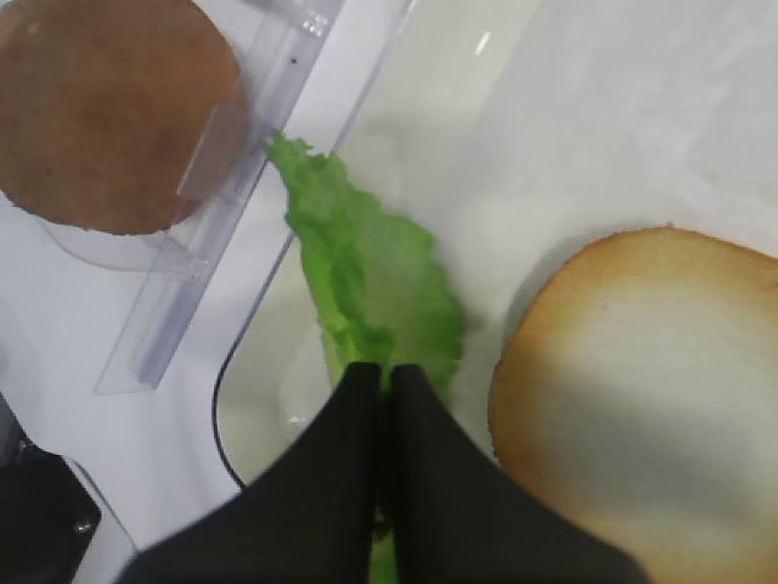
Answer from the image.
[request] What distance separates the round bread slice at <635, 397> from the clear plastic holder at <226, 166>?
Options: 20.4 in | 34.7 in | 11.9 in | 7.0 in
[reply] 7.0 in
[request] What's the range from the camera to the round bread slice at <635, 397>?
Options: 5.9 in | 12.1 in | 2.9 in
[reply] 5.9 in
